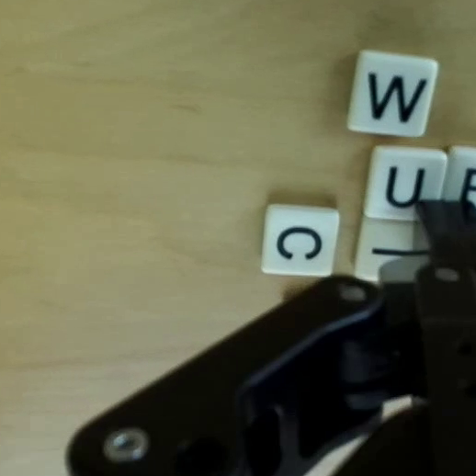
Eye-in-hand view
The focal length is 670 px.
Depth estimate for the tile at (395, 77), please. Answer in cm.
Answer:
15.3 cm
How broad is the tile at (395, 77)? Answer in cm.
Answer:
1.9 cm
